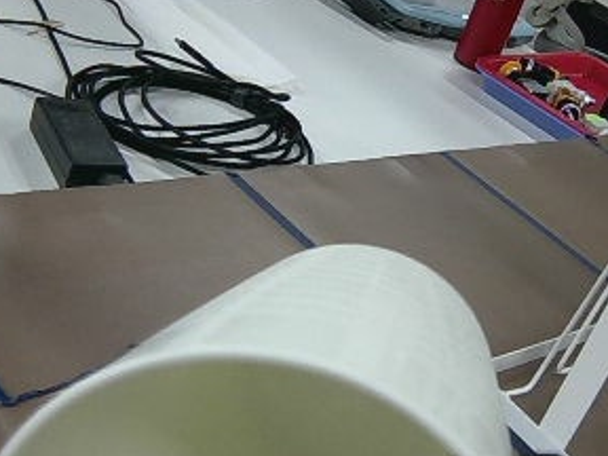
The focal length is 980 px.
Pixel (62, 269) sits 57.5 centimetres from the camera.
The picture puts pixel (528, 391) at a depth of 59.7 centimetres.
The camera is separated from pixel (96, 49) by 101.7 centimetres.
